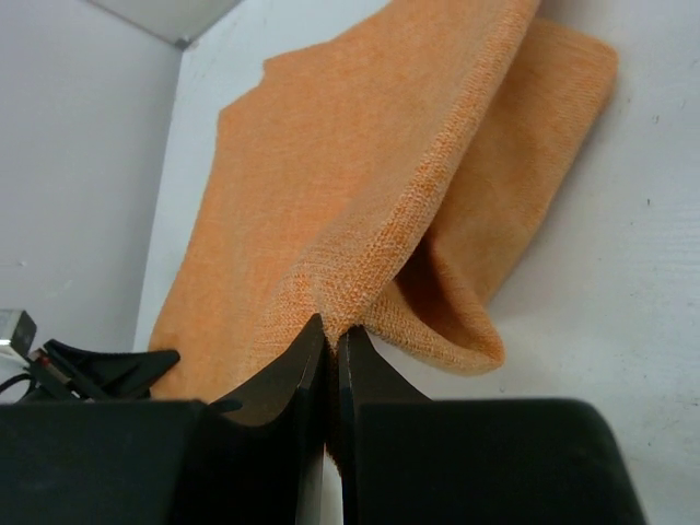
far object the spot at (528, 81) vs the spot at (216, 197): The spot at (216, 197).
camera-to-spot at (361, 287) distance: 129 millimetres.
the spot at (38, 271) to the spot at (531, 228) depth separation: 457 millimetres.
